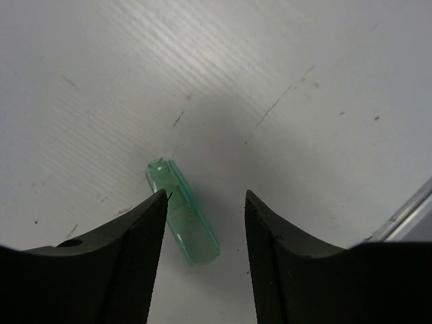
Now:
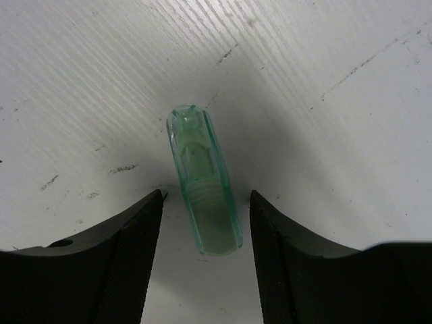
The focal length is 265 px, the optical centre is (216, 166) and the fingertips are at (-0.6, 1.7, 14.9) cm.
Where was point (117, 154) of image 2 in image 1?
[117, 202]
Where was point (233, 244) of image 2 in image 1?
[213, 254]
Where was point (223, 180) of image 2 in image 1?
[194, 206]
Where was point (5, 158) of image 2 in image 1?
[39, 220]
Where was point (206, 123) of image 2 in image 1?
[172, 168]
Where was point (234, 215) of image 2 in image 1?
[209, 231]
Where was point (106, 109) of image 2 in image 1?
[104, 171]
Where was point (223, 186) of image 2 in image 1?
[196, 211]
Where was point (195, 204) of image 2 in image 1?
[178, 228]
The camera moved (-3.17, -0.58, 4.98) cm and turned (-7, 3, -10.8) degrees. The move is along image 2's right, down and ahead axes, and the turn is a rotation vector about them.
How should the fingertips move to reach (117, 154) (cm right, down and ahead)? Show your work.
Same point in image 1: (117, 202)
Lens distortion: small
Without the rotation = (117, 202) rotated by (7, -3, 10.8) degrees = (99, 149)
Parallax in x = 99 - 117 = -18 px
Pixels from centre = 99 - 216 = -117 px
Depth = (focal length * move right - pixels from centre * move ahead) / parallax = (265 * (-3.17) - (-117) * 4.98) / (-18) = (-840.05 - (-582.66)) / (-18) = -257.39 / (-18) = 14.3 cm
Right of the camera = (x - centre x) * depth / focal length = (117 - 216) * 14.3 / 265 = -5.3 cm
Down from the camera = (y - centre y) * depth / focal length = (154 - 166) * 14.3 / 265 = -0.6 cm
From the fingertips = (right, down, depth) - fingertips = (-5.3, -0.6, 14.3) - (-0.6, 1.7, 14.9) = (-4.7, -2.3, -0.6) cm
Between the fingers? no
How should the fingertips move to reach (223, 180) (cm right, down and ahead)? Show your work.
Same point in image 1: (194, 206)
Lens distortion: small
Without the rotation = (194, 206) rotated by (7, -3, 10.8) degrees = (176, 168)
Parallax in x = 176 - 223 = -47 px
Pixels from centre = 176 - 216 = -40 px
Depth = (focal length * move right - pixels from centre * move ahead) / parallax = (265 * (-3.17) - (-40) * 4.98) / (-47) = (-840.05 - (-199.2)) / (-47) = -640.85 / (-47) = 13.6 cm
Right of the camera = (x - centre x) * depth / focal length = (223 - 216) * 13.6 / 265 = 0.4 cm
Down from the camera = (y - centre y) * depth / focal length = (180 - 166) * 13.6 / 265 = 0.7 cm
From the fingertips = (right, down, depth) - fingertips = (0.4, 0.7, 13.6) - (-0.6, 1.7, 14.9) = (1.0, -1.0, -1.3) cm
Between the fingers? maybe
